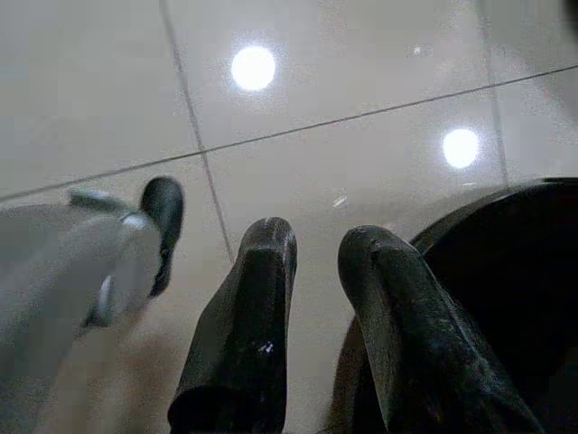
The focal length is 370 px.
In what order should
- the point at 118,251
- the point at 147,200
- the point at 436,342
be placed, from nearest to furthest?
the point at 436,342 < the point at 118,251 < the point at 147,200

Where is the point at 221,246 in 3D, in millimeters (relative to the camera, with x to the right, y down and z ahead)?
(-112, 55, 601)

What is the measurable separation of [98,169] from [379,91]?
0.48 m

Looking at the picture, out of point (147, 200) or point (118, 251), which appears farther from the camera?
point (147, 200)

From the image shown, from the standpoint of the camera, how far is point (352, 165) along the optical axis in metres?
0.64

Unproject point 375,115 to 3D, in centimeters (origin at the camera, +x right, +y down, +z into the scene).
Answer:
(15.0, -17.1, 64.1)

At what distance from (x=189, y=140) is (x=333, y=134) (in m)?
0.24

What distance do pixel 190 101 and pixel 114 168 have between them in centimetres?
15.8

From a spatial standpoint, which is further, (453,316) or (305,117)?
(305,117)

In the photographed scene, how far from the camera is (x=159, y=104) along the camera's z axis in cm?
57.4

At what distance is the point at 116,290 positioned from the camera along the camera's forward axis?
234 mm

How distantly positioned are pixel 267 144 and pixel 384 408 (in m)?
0.56

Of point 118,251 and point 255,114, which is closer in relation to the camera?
point 118,251

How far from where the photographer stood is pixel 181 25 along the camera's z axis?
0.57 m

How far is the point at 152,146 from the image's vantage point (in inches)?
22.69

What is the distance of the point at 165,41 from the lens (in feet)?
1.87

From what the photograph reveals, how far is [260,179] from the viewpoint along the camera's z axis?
1.998 ft

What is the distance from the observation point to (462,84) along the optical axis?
0.67 metres

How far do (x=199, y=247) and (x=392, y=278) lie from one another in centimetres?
55.2

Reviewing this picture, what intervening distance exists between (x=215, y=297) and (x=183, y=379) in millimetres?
16

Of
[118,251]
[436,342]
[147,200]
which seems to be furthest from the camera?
[147,200]

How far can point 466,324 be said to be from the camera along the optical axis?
6.1 centimetres

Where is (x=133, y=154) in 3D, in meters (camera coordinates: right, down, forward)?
(-0.245, -0.092, 0.571)
